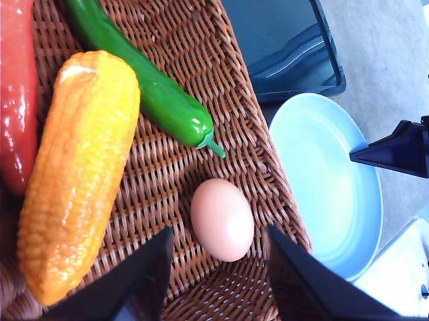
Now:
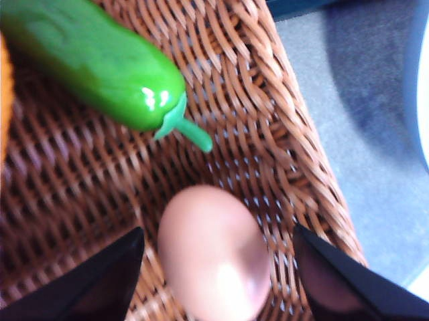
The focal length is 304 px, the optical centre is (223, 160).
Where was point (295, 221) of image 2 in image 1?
[267, 203]
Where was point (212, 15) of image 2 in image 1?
[228, 93]
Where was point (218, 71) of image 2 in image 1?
[228, 120]
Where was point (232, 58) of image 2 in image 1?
[236, 114]
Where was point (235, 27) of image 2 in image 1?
[239, 100]
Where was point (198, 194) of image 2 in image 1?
[215, 182]
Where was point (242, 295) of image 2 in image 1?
[241, 235]
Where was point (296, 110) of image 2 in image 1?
[268, 140]
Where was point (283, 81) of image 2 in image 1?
[262, 126]
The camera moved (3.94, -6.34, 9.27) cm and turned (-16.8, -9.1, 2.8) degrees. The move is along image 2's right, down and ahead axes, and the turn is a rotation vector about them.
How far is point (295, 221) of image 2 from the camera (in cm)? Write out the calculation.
In image 1: (267, 203)
Lens distortion: small
Without the rotation = (267, 203) rotated by (16.8, 9.1, -2.8) degrees = (318, 109)
Shift in y = 109 - 221 = -112 px
Pixels from centre = 109 - 160 = -51 px
Depth = (focal length × move down - pixels from centre × move ahead) / shift = (304 × (-6.34) - (-51) × 9.27) / (-112) = (-1927.36 - (-472.77)) / (-112) = -1454.59 / (-112) = 13.0 cm
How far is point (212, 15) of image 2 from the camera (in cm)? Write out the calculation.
In image 1: (228, 93)
Lens distortion: small
Without the rotation = (228, 93) rotated by (16.8, 9.1, -2.8) degrees = (275, -14)
Shift in x = 275 - 212 = 63 px
Pixels from centre = 275 - 223 = 52 px
Depth = (focal length × move right - pixels from centre × move ahead) / shift = (304 × 3.94 - 52 × 9.27) / 63 = (1197.76 - 482.04) / 63 = 715.72 / 63 = 11.4 cm
